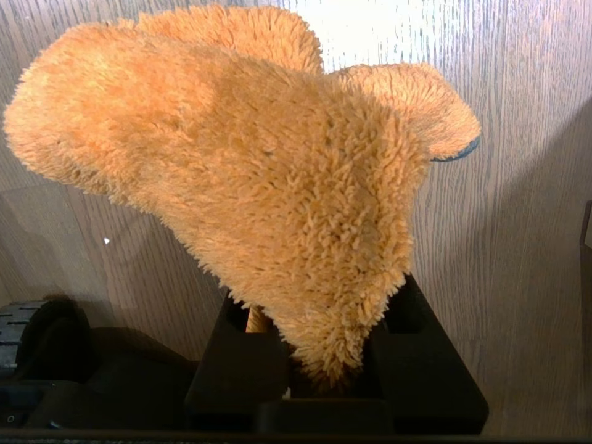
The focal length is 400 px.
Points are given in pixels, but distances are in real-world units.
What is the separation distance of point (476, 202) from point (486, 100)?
0.114m

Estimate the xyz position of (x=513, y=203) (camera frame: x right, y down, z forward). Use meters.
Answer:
(0.249, -0.021, 0.465)

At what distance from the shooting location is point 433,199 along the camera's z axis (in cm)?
45.5

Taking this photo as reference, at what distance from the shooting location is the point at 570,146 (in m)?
0.443

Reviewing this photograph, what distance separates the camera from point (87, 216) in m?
0.445

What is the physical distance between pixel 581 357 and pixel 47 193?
72.3 centimetres

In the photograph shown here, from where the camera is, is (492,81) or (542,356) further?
(542,356)

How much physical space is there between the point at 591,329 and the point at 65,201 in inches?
27.05

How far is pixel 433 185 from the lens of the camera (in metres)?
0.448

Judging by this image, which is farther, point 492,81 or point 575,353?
point 575,353

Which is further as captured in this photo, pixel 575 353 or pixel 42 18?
pixel 575 353

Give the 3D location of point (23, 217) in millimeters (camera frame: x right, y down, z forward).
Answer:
(-315, -5, 445)

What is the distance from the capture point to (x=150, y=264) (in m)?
0.473

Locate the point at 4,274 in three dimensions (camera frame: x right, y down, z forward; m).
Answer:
(-0.361, 0.065, 0.475)

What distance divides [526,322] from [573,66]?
0.318 metres

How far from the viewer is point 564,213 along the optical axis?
0.475 metres

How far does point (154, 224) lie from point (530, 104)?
42.7cm

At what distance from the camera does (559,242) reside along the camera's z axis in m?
0.490

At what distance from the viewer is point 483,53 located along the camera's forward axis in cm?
39.3

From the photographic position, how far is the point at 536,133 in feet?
1.422

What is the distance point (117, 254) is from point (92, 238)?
0.111 feet
